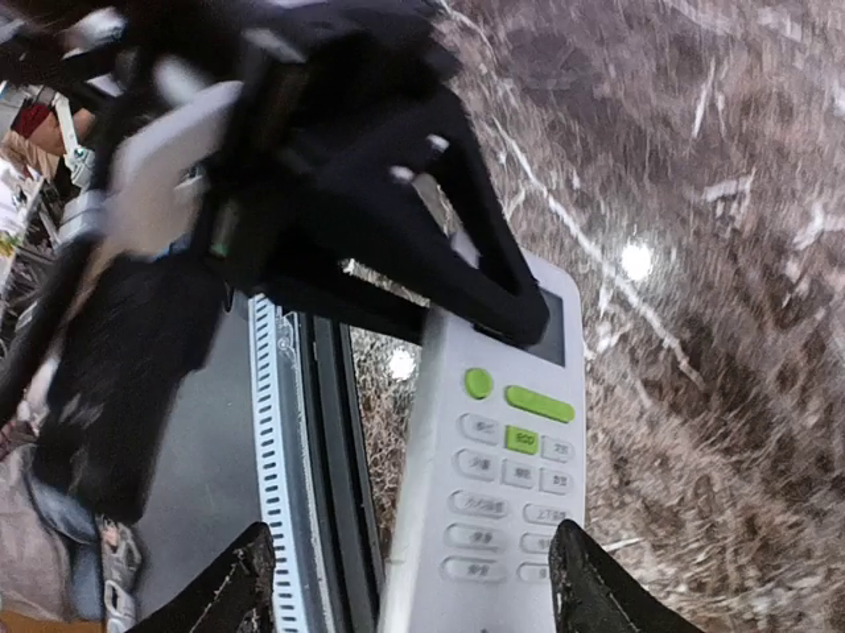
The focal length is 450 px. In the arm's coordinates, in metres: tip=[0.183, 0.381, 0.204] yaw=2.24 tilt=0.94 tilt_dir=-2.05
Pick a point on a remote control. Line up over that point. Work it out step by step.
Remote control: at (495, 475)
Going straight down, the gripper lands at: (417, 545)
Gap right in the image ≈ 0.013 m
Gap up in the image ≈ 0.016 m
Image right, in the arm's axes = (cos(yaw), sin(yaw)) = (cos(2.24), sin(2.24)) = (-0.620, 0.784)
Image up, in the arm's axes = (-sin(yaw), cos(yaw)) = (-0.784, -0.620)
Move = gap right * image right + gap up * image up = 0.013 * (-0.620, 0.784) + 0.016 * (-0.784, -0.620) = (-0.021, 0.000) m
Target = tip + move = (0.183, 0.381) + (-0.021, 0.000) = (0.162, 0.381) m
Length of the move = sqrt((-0.021)^2 + 0.000^2) = 0.021 m
Lined up to begin with (within 0.02 m)? 0.021 >= 0.02, so no
